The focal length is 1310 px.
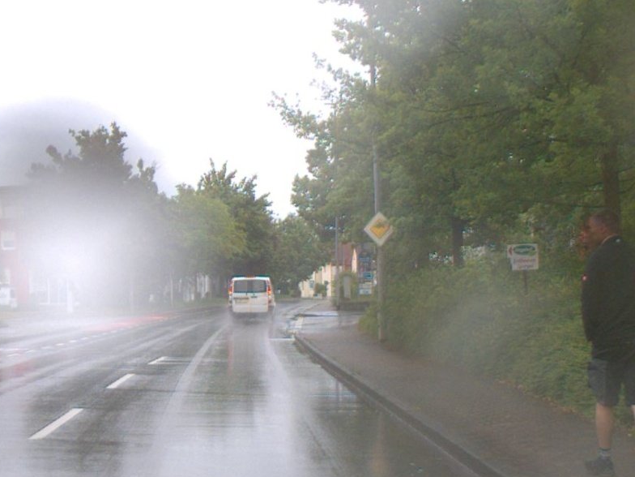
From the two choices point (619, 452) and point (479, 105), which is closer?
point (619, 452)

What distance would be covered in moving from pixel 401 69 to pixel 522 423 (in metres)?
7.43

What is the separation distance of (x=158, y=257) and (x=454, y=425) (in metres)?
62.5

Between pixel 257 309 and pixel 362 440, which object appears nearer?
pixel 362 440

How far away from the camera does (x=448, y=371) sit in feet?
67.8

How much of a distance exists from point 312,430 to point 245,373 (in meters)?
22.5

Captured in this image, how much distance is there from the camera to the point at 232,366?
5310 cm

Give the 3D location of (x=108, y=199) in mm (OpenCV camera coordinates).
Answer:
(-10654, -1885, 66037)

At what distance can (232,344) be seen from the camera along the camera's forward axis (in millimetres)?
53189

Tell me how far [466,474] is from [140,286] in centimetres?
6115

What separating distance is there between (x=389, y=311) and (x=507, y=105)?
1089 cm

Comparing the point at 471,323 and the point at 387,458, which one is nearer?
the point at 471,323

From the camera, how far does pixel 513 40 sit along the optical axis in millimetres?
17597

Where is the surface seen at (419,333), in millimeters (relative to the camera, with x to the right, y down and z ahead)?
(2035, 1801, 26271)

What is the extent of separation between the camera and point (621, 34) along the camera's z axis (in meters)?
17.9

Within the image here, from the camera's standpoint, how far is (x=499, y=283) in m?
25.5

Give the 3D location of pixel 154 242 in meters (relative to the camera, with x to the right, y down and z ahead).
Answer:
(-8.80, 0.19, 69.97)

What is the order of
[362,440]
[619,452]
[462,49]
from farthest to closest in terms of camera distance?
[362,440] > [462,49] > [619,452]

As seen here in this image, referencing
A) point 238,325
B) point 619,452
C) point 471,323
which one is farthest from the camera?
point 238,325

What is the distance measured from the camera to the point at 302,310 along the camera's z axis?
3122cm

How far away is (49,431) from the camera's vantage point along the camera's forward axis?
13.4 metres

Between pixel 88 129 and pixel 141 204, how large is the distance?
4736 mm

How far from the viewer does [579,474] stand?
388 inches
